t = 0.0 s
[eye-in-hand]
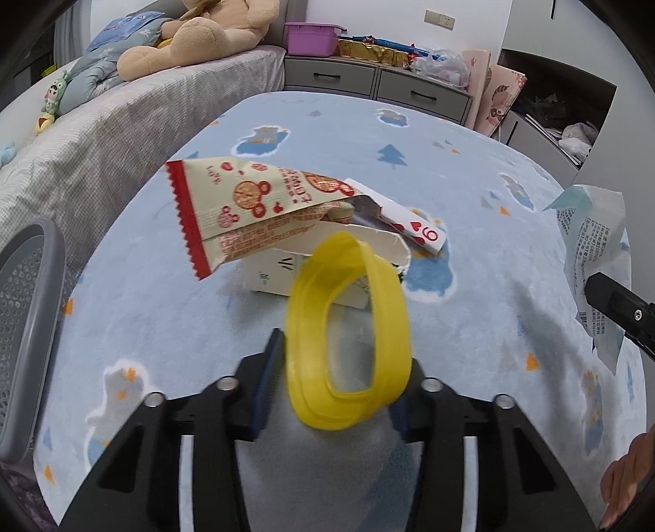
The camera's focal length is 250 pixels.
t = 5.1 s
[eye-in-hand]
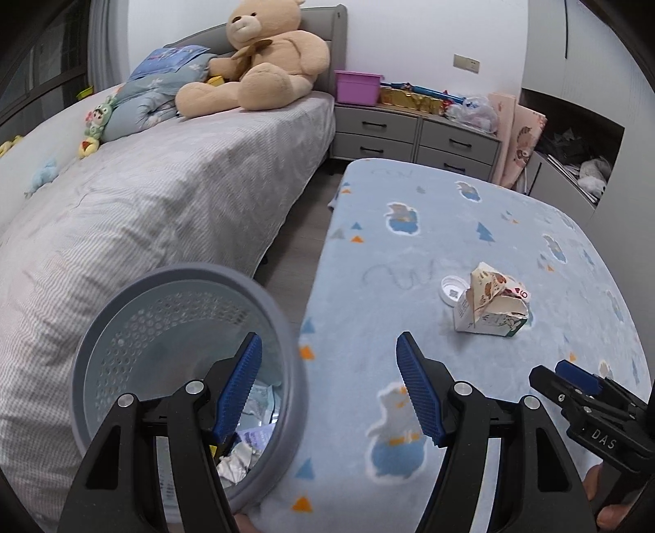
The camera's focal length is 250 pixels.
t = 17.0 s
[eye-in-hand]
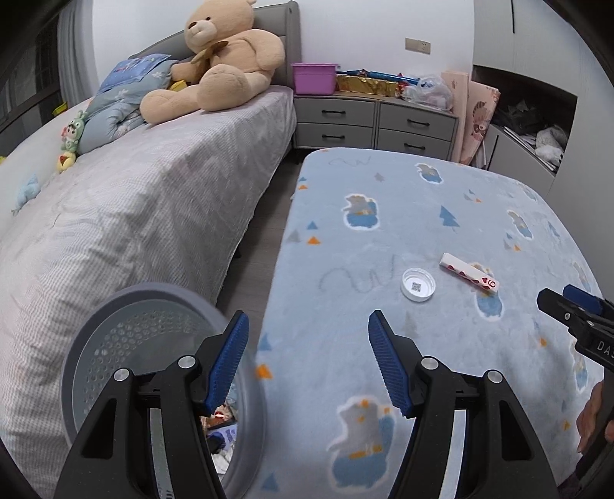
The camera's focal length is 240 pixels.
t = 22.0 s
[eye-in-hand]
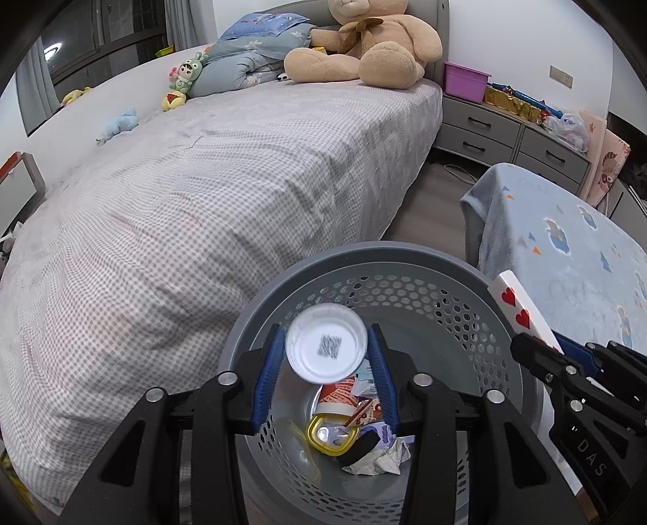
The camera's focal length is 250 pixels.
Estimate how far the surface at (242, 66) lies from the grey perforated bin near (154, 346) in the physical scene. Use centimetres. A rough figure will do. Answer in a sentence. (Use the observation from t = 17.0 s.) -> From the grey perforated bin near (154, 346) to the surface at (242, 66) it is 122 cm.
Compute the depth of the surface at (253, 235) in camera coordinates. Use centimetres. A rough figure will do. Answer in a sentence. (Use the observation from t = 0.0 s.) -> The z-distance from the camera to the surface at (253, 235) is 10 cm.
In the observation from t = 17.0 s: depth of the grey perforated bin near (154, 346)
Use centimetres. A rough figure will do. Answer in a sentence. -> The distance between the lens and the grey perforated bin near (154, 346) is 28 cm.
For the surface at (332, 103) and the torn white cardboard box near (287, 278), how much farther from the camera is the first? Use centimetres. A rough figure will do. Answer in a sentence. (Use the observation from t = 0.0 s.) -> The extra depth of the surface at (332, 103) over the torn white cardboard box near (287, 278) is 23 cm.
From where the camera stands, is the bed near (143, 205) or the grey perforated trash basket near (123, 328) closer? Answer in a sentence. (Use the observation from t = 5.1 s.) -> Of the bed near (143, 205) and the grey perforated trash basket near (123, 328), the camera is closer to the grey perforated trash basket.
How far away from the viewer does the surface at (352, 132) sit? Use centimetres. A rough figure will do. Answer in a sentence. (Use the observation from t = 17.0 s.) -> The surface at (352, 132) appears at a camera distance of 118 cm.
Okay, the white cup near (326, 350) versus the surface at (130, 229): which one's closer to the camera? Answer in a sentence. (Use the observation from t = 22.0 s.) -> Comparing how far the white cup near (326, 350) and the surface at (130, 229) are from the camera, the nearer is the white cup near (326, 350).
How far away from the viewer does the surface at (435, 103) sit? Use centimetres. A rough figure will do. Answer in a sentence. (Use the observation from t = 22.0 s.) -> The surface at (435, 103) appears at a camera distance of 84 cm.
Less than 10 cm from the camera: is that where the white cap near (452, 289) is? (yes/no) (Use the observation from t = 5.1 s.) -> No.
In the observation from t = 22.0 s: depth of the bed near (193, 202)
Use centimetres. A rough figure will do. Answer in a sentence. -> From where the picture was taken, the bed near (193, 202) is about 24 cm away.
